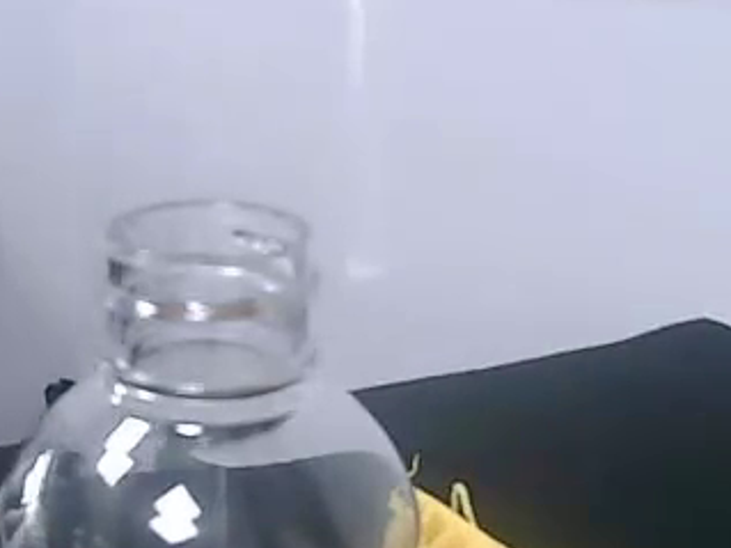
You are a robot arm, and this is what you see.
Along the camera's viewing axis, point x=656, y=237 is 92.5 centimeters out.
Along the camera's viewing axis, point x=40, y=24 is 165.0 centimeters out.
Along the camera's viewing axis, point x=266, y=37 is 125.9 centimeters out.
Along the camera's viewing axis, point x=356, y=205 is 118.3 centimeters out.
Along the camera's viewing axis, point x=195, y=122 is 139.5 centimeters out.
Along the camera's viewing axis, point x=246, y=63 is 129.6 centimeters out.
